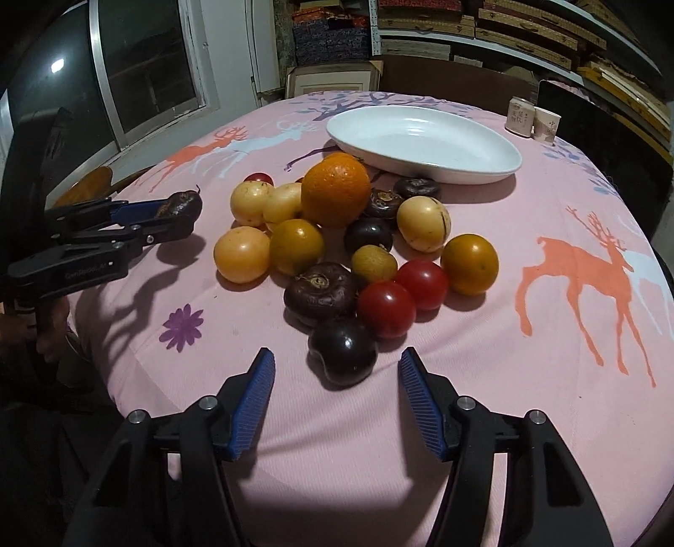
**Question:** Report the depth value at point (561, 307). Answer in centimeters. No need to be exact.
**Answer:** 14 cm

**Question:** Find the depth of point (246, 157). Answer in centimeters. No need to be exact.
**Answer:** 32 cm

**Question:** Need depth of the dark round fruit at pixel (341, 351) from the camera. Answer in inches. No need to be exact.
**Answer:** 4 in

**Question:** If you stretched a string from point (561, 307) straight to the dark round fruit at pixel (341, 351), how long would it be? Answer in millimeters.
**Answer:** 163 mm

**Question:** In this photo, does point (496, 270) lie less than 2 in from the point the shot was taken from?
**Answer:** nope

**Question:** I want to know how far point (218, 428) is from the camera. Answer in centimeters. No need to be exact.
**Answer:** 7 cm

